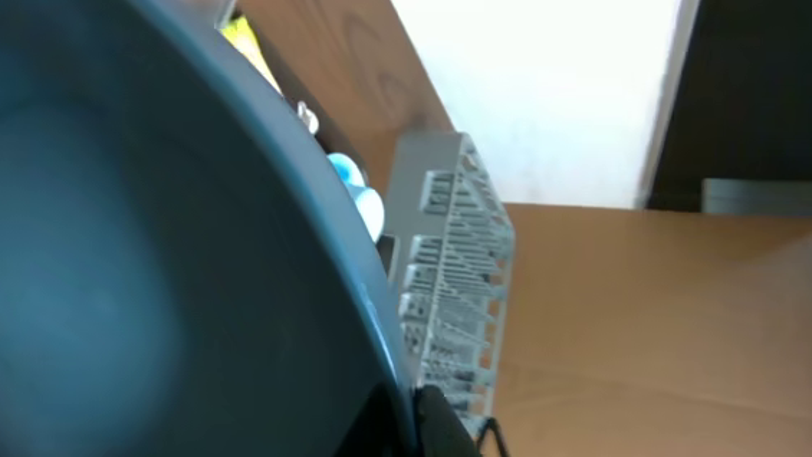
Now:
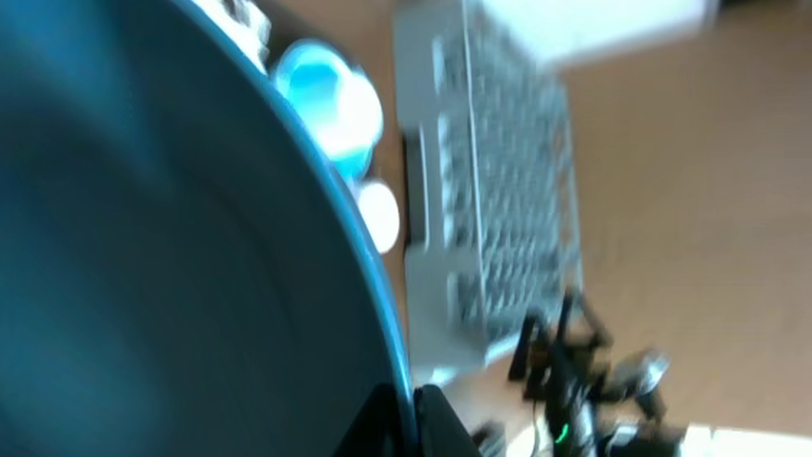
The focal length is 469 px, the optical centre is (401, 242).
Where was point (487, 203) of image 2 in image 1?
[431, 316]
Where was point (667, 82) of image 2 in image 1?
[596, 252]
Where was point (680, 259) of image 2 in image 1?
[578, 408]
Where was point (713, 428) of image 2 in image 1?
out of view
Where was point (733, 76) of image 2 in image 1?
[647, 264]
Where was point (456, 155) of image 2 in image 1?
[422, 271]
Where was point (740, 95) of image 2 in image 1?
[650, 280]
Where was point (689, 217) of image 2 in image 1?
[592, 372]
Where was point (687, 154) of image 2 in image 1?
[601, 317]
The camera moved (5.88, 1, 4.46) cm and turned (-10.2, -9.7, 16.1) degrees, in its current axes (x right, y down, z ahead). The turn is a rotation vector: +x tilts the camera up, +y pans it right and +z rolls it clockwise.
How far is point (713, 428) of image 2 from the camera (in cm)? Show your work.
Match in image 1: out of view, so can't triangulate
Depth ≈ 89.8 cm
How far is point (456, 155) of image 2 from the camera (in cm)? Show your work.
Match in image 1: (422, 271)
Lens distortion: small
With the camera's turn undone = (422, 271) rotated by (10.2, 9.7, -16.1) degrees = (498, 169)
Parallax in x = 498 − 456 = 42 px
Pixels from centre = 498 − 401 = 97 px
Depth = (focal length × move right − pixels from centre × move ahead) ÷ parallax = (469 × 5.88 − 97 × 4.46) ÷ 42 = (2757.72 − 432.62) ÷ 42 = 2325.1 ÷ 42 = 55.4 cm
